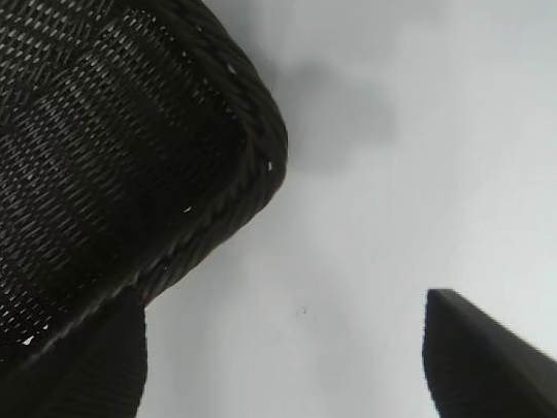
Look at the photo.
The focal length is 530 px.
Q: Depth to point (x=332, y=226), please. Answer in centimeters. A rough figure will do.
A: 31cm
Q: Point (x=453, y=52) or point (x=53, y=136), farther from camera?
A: Point (x=53, y=136)
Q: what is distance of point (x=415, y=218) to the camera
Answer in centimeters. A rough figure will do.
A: 30cm
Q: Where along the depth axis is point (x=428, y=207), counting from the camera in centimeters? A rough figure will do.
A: 29cm
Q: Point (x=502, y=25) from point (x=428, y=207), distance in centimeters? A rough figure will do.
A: 11cm
